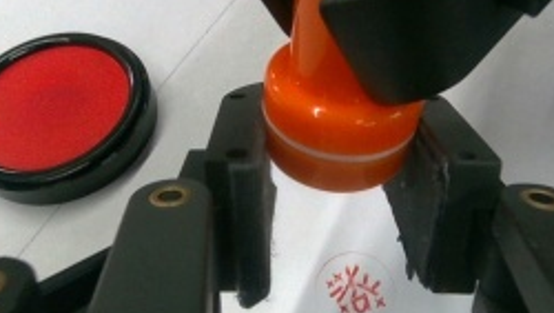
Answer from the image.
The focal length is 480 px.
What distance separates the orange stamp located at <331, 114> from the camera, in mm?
87 mm.

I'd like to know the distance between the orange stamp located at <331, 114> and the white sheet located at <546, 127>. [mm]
120 mm.

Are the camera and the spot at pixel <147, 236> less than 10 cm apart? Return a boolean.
True

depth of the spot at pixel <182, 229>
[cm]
7.1 cm.

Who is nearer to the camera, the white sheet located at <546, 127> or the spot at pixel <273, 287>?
The spot at pixel <273, 287>.

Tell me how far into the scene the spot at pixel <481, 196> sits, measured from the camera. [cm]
8.3 cm.

